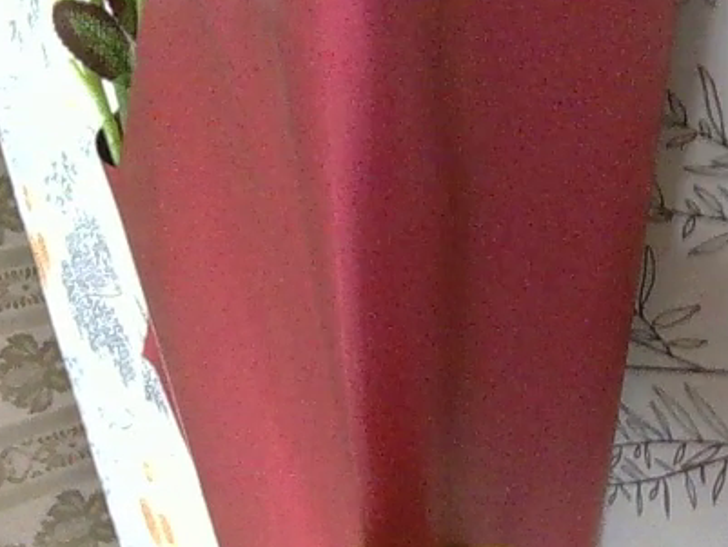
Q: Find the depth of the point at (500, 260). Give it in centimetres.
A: I'd estimate 9 cm.
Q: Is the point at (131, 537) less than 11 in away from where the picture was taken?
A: Nope
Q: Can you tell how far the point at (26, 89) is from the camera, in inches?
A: That's 17 in.
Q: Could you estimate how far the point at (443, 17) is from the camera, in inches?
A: Its depth is about 3 in.
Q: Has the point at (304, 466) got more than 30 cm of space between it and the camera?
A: Nope
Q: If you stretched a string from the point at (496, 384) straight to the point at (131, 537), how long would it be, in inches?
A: Somewhere around 20 in.
